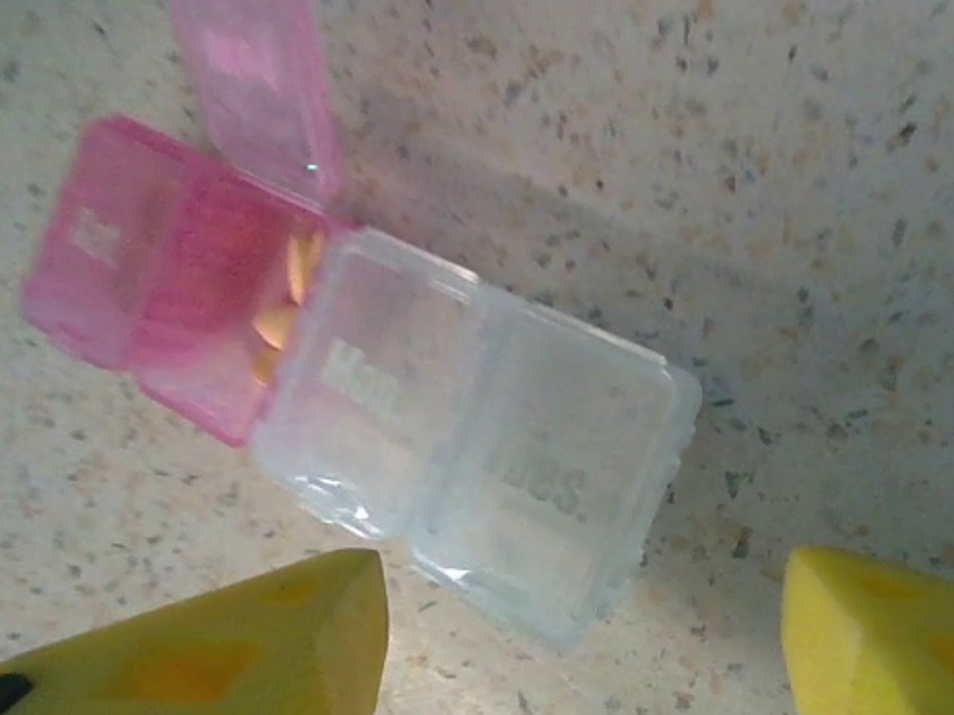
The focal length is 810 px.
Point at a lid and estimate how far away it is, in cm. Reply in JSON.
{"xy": [129, 178], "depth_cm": 13.4}
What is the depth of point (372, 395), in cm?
11.4
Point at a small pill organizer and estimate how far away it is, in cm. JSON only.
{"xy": [436, 410], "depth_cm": 11.0}
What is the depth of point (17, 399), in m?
0.170
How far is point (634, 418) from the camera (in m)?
0.103
